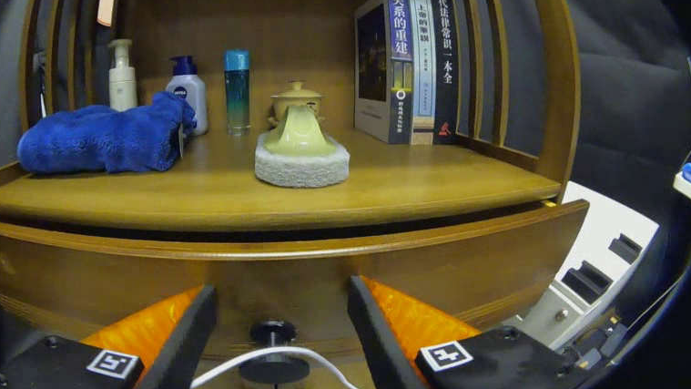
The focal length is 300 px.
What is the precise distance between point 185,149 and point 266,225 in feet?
0.717

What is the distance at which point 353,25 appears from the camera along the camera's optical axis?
0.467 m

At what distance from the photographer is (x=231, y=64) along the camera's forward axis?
37.3cm

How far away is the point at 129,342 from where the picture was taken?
0.073 m

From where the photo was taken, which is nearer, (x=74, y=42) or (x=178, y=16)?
(x=74, y=42)

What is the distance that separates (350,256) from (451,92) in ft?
1.106

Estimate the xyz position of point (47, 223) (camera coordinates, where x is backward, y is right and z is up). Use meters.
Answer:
(-0.136, -0.214, -0.033)

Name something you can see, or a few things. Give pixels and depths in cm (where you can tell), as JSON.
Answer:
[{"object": "drawer", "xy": [270, 275], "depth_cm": 13.6}, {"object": "wooden cabinet", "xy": [270, 56], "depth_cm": 45.2}, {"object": "tabletop", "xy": [416, 184], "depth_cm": 24.0}, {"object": "small lidded ceramic cup", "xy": [297, 99]}, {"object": "blue cap", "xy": [183, 65], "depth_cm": 36.1}, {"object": "white pump bottle", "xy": [122, 75], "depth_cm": 32.6}]

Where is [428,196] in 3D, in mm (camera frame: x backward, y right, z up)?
(-216, 62, -2)

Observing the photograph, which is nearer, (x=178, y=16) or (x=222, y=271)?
(x=222, y=271)

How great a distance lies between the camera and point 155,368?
0.063 metres

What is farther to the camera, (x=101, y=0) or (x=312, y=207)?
(x=101, y=0)

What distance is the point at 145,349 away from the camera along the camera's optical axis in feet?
0.240

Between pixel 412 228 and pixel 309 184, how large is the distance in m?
0.084

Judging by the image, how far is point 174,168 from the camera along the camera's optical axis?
0.246 m

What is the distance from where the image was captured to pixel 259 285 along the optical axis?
0.137m

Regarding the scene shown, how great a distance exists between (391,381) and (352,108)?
1.701 ft

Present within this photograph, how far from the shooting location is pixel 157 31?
368mm
